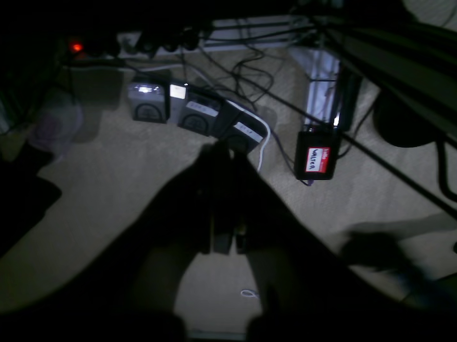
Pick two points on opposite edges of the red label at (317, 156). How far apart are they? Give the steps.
Physical size ~ 6.8 cm
Endpoints: (315, 172), (319, 147)
Size in the image = sqrt((319 - 315)**2 + (172 - 147)**2) = 25 px
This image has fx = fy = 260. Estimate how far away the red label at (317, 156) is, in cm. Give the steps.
Depth = focal length * physical size / size in the image = 260 * 6.8 / 25 = 70.7 cm
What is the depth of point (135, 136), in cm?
72.8
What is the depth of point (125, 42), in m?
0.512
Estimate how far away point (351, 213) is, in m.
0.850
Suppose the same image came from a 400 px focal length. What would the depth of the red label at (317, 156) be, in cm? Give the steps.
Depth = focal length * physical size / size in the image = 400 * 6.8 / 25 = 108.8 cm
